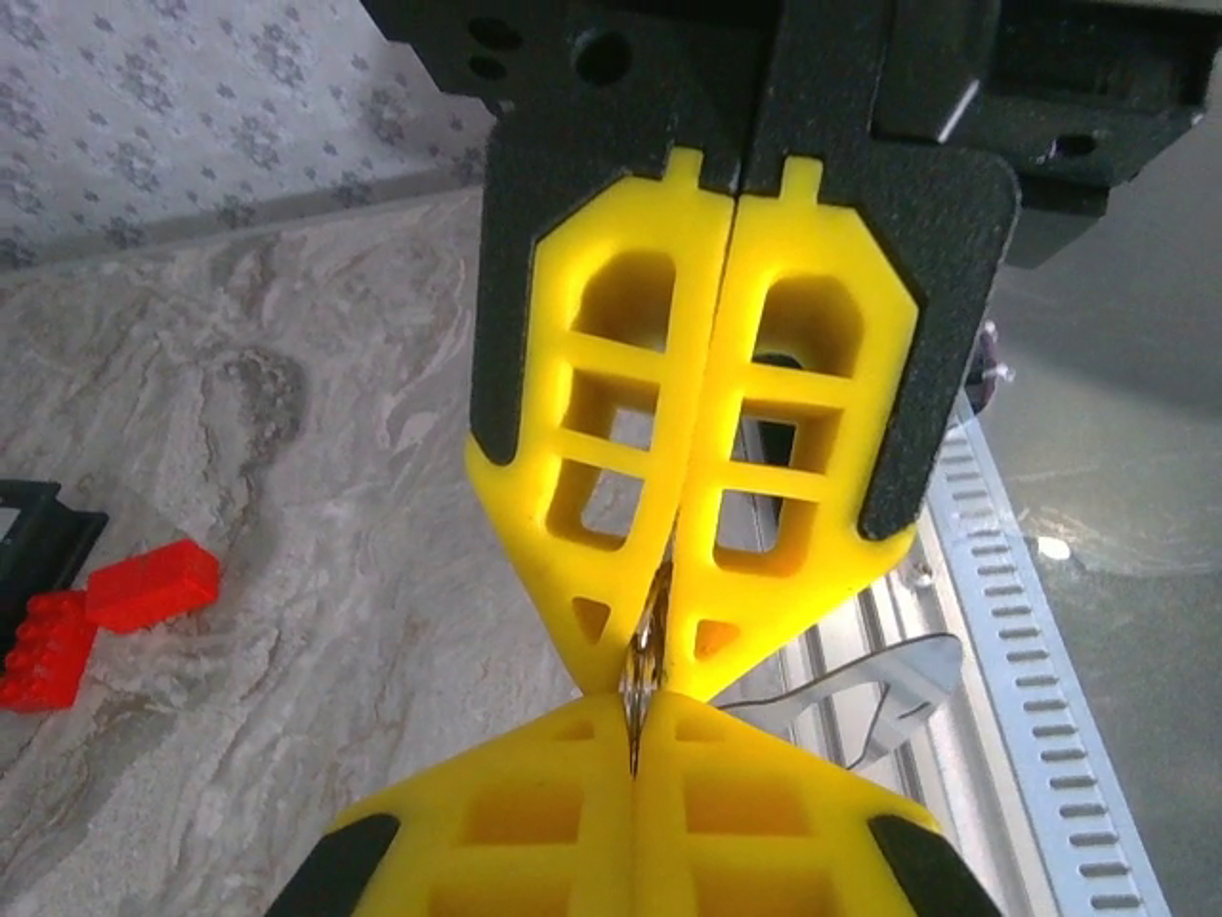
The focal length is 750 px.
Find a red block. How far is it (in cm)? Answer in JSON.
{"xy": [96, 612], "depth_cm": 40.7}
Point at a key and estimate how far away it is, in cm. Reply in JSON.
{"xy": [642, 646], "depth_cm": 9.1}
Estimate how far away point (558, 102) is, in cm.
7.5
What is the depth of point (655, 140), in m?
0.07
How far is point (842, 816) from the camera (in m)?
0.06
